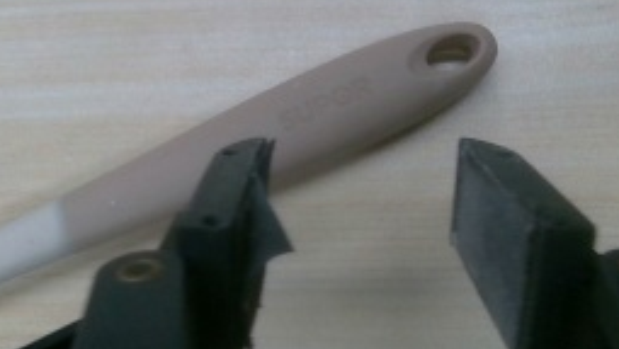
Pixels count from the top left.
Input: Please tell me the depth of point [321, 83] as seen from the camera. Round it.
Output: Around 14 centimeters
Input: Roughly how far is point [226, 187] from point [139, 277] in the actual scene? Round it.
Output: Around 2 centimeters
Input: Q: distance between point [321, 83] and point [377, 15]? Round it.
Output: Around 3 centimeters
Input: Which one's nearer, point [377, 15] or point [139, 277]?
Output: Point [139, 277]
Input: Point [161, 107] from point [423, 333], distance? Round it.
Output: Around 10 centimeters
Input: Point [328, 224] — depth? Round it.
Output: Around 15 centimeters
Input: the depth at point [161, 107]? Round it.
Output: Around 16 centimeters
